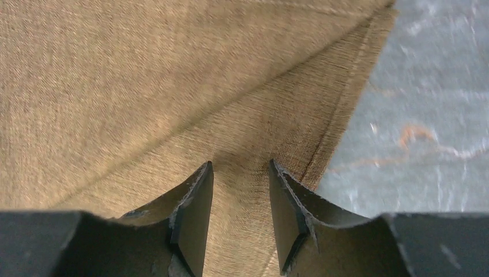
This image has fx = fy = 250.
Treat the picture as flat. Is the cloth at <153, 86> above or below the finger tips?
above
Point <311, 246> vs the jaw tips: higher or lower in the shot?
lower
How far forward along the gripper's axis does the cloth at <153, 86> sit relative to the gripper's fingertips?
roughly 0.035 meters
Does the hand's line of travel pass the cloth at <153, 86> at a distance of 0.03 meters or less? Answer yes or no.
no
